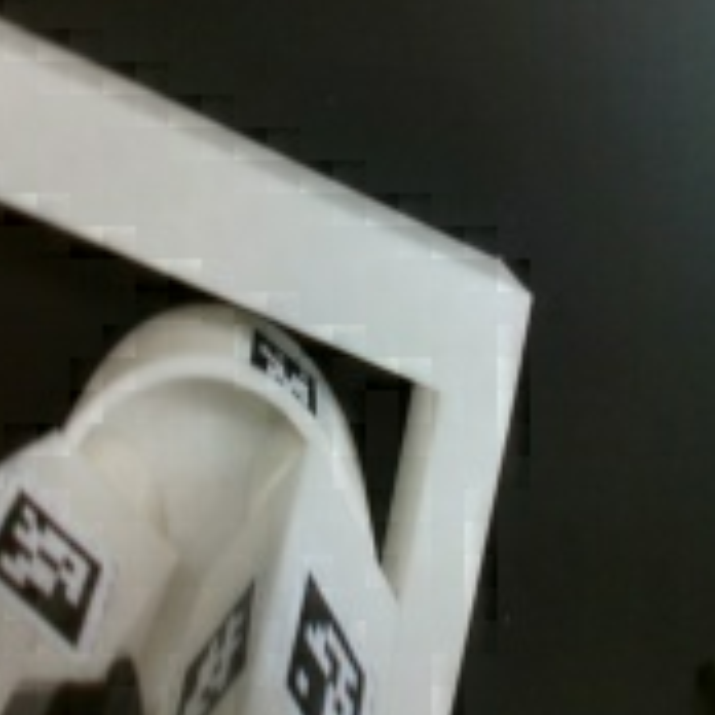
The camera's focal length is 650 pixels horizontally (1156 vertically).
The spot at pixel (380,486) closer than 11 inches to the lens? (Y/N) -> Y
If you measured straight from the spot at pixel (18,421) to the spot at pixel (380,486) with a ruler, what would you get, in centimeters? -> Looks like 10.7 centimeters.
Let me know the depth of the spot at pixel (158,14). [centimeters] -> The camera is 17.8 centimeters from the spot at pixel (158,14).
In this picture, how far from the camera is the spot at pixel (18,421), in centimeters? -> About 19.0 centimeters from the camera.
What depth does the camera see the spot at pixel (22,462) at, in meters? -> Roughly 0.150 meters.
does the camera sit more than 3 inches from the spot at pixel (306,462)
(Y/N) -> Y
